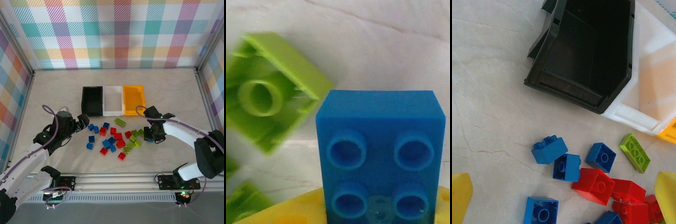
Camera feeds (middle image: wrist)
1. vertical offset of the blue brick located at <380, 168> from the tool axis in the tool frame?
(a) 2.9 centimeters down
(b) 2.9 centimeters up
(b)
